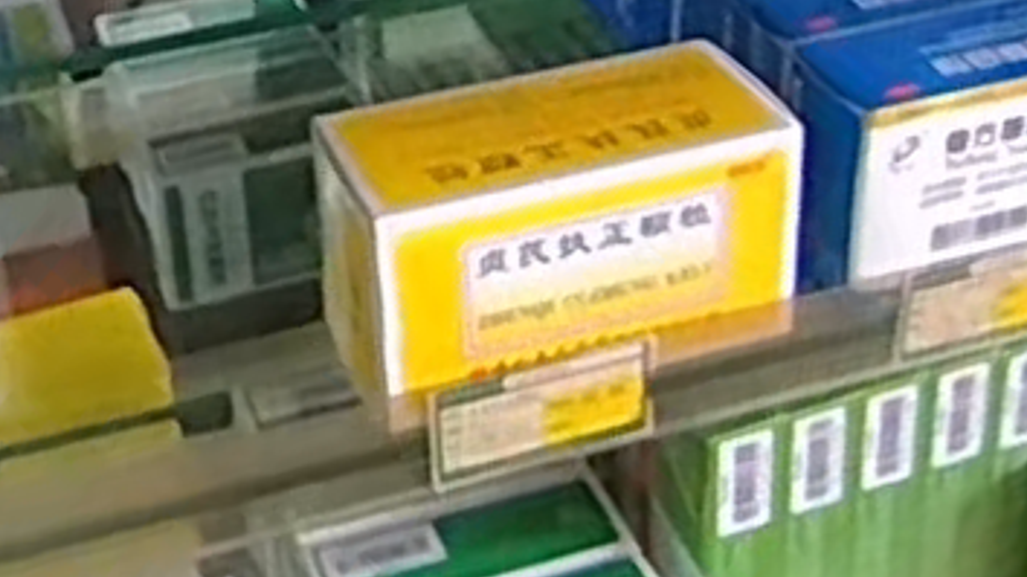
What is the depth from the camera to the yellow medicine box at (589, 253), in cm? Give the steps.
Edges: (322, 275), (801, 180)
Actual size parallel to the image plane ≈ 15.4 cm
Apparent size = √((801 − 322)² + (275 − 180)²) = 488 px
Focal length ≈ 1720 px
Distance from the camera = focal length × actual size ÷ apparent size = 1720 × 15.4 ÷ 488 = 54.3 cm
